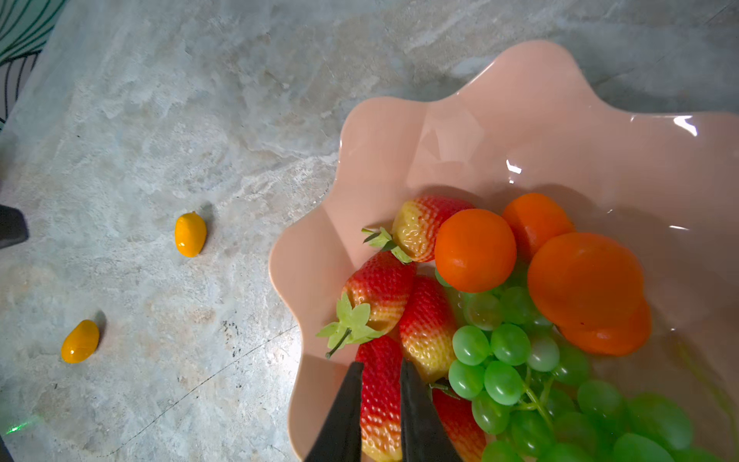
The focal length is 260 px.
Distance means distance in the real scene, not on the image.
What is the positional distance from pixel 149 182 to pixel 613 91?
0.434 m

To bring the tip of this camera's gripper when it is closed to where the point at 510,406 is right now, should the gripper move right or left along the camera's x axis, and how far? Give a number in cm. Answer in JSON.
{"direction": "right", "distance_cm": 6.9}

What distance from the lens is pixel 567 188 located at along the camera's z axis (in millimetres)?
162

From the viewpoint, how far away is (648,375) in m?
0.132

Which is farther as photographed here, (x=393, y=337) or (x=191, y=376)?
(x=191, y=376)

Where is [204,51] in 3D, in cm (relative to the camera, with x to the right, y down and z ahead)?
(-19.2, -18.5, 28.8)

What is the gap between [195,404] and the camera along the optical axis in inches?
9.50

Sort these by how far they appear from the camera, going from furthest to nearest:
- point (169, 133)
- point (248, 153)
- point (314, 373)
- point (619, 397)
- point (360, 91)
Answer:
point (169, 133), point (248, 153), point (360, 91), point (314, 373), point (619, 397)

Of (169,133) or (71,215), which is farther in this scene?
(71,215)

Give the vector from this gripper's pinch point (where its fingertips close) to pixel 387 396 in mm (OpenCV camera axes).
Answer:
(6, 36, 48)

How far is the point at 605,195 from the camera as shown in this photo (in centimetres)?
15.3

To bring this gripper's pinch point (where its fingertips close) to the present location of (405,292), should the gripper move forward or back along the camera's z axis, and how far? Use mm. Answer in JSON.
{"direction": "forward", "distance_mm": 74}

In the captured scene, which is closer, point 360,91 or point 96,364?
point 360,91

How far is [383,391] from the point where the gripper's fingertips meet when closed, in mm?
61

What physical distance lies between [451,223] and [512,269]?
3.9cm

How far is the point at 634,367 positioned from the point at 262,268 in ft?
0.864

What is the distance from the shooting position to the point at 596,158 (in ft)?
0.488

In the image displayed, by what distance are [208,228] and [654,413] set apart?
32.8 cm

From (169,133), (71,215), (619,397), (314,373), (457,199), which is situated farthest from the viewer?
(71,215)

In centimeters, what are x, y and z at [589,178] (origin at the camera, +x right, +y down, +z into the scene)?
(12.7, -2.8, 15.5)

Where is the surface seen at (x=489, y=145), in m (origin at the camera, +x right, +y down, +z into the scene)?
(0.075, -0.051, 0.171)

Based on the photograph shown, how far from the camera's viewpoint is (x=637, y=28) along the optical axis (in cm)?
18.6

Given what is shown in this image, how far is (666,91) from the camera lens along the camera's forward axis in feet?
0.582

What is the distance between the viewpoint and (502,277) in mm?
137

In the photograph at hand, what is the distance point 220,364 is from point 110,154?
0.893 ft

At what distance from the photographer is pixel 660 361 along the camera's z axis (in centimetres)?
13.2

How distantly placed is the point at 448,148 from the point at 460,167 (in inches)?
0.60
